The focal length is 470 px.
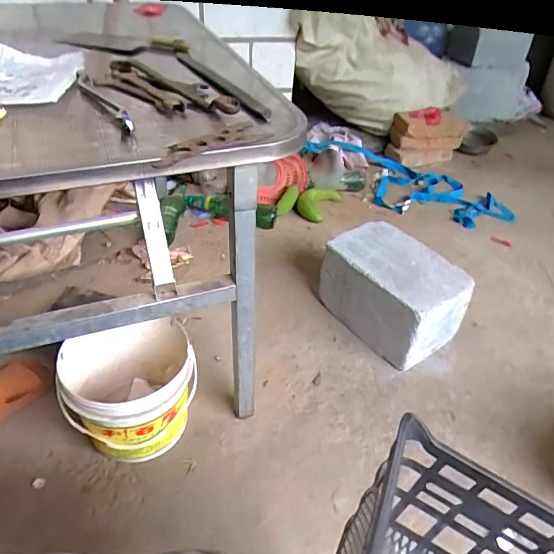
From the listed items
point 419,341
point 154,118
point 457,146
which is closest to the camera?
point 154,118

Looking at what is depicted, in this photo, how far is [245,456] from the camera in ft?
2.791

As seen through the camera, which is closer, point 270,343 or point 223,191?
point 270,343

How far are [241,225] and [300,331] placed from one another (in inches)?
19.52

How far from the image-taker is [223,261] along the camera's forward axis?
126.0cm

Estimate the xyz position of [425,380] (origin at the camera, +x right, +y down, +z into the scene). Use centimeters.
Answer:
(29.9, 20.9, 95.0)

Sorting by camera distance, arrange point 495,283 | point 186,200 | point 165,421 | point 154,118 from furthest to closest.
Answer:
point 186,200, point 495,283, point 165,421, point 154,118

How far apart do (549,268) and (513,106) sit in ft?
2.390

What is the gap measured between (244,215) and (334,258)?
437mm

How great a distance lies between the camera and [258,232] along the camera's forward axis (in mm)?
1307

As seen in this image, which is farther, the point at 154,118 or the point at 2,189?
the point at 154,118

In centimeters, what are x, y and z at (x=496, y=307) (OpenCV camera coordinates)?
(51.9, 7.1, 111.3)

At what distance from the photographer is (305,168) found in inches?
57.98

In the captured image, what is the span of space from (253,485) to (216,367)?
0.256 meters

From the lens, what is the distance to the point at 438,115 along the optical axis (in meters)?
1.380

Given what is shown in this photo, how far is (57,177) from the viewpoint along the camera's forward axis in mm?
463

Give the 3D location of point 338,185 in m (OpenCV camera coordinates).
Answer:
(0.182, -0.273, 1.401)

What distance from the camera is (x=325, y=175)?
4.821 feet

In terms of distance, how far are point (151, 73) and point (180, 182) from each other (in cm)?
77.0

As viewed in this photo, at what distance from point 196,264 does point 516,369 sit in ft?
2.609

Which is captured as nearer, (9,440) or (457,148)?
(9,440)

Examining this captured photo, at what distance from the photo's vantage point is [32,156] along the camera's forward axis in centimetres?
49.8

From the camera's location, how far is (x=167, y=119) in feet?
1.944
